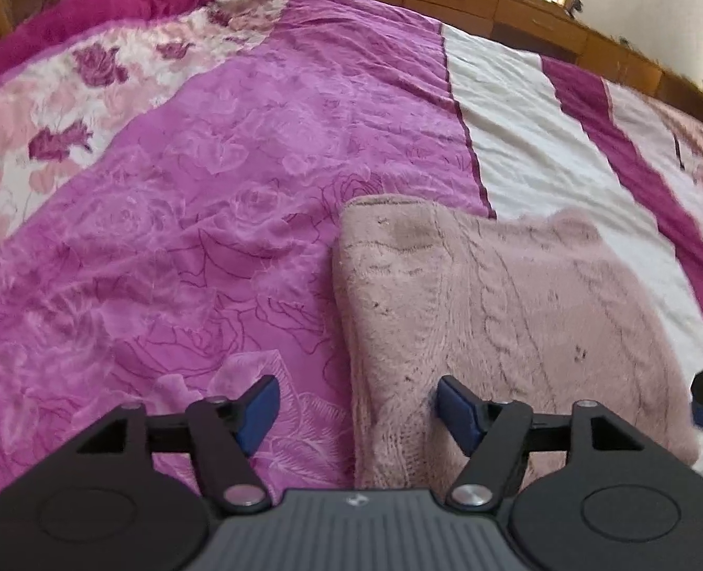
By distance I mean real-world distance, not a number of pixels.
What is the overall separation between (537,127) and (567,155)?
91 mm

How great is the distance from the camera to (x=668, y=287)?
0.336 meters

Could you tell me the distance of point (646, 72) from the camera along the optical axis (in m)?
1.562

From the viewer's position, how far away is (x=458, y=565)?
0.138 feet

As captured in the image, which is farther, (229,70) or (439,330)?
(229,70)

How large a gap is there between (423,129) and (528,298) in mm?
337

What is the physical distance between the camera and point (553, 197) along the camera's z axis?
1.344 ft

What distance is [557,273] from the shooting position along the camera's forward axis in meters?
0.238

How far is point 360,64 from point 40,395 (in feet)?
2.301

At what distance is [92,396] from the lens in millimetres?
173

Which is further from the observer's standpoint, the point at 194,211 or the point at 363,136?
the point at 363,136

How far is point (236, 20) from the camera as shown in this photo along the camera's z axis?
841 mm

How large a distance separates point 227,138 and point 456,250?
27.8cm

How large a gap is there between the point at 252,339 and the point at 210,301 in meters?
0.041

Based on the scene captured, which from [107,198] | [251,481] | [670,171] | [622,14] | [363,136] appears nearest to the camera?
[251,481]

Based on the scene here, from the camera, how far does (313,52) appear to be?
666 millimetres

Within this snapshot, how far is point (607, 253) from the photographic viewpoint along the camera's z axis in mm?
262

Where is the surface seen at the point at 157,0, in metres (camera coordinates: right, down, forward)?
(-0.464, -0.675, 0.650)

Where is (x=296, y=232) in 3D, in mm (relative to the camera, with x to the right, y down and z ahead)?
(-40, -39, 283)

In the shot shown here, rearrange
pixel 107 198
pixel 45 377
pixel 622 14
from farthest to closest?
pixel 622 14 → pixel 107 198 → pixel 45 377

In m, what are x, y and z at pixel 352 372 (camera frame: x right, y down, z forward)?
(0.001, 0.045, 0.196)

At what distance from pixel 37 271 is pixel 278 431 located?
211 mm

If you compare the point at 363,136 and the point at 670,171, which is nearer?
the point at 363,136
